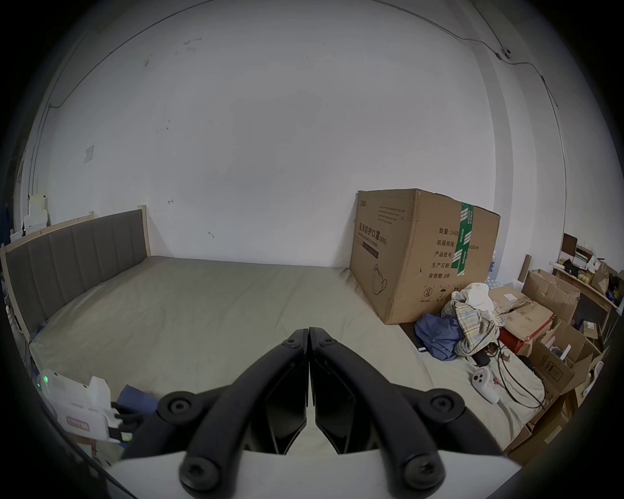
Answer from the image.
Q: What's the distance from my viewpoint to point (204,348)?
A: 0.432 m
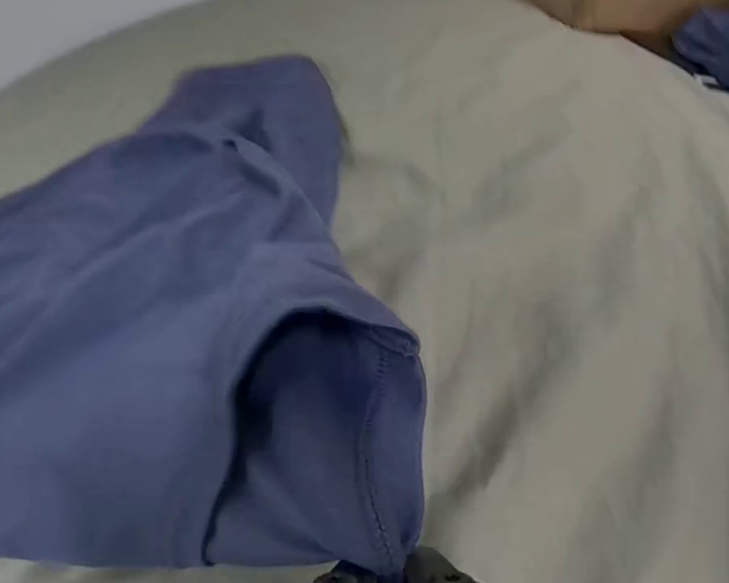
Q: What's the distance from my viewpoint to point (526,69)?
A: 0.370 m
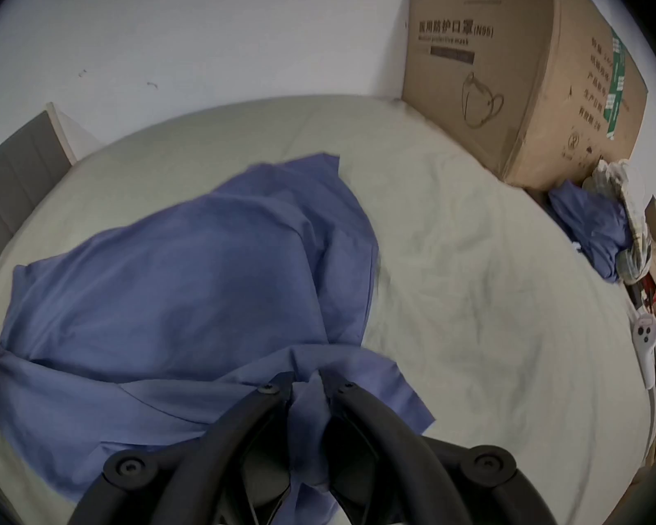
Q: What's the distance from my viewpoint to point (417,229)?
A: 0.231 m
